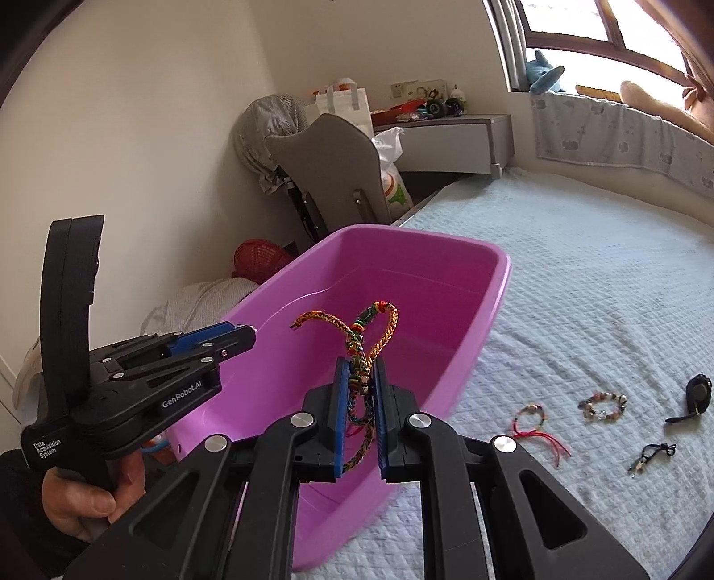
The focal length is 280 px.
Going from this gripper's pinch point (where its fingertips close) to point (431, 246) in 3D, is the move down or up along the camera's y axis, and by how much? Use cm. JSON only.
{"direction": "up", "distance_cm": 10.9}

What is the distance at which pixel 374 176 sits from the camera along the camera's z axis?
0.761m

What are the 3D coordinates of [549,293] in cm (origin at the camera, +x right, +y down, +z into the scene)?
(36.2, -2.1, 43.1)

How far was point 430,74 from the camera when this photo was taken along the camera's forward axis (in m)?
0.943

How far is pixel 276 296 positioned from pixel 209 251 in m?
1.004

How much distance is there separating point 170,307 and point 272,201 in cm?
72.5

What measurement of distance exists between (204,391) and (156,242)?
3.817ft

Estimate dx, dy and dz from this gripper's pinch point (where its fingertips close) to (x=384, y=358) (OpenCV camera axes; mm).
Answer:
(39, 48, 296)

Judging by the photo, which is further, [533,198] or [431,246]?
[533,198]

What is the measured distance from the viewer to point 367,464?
0.986ft

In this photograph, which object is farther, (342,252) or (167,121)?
(167,121)

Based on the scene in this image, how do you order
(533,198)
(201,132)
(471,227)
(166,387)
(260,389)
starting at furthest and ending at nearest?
(201,132) > (533,198) > (471,227) > (260,389) > (166,387)

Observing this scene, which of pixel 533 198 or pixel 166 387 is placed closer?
pixel 166 387

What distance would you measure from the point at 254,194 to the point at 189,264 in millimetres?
454

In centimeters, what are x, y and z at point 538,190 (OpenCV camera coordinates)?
(65.7, -41.8, 78.3)

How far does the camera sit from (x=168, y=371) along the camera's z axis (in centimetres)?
11.2

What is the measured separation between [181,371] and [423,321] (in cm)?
34.6

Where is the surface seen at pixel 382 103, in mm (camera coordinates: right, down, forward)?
(129, -1106, 1206)

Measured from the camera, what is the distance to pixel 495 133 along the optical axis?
702 mm

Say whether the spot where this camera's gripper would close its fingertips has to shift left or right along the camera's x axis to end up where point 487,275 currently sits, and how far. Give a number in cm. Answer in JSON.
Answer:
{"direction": "right", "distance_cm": 14.5}

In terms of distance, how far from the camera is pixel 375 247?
15.20 inches

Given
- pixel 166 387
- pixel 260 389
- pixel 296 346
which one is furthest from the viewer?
pixel 296 346

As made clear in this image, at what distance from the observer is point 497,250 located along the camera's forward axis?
0.265 m

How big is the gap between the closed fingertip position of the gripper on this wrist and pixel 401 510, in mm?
236

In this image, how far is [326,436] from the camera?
0.078 m

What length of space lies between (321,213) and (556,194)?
0.904 meters

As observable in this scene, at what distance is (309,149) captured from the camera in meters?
0.752
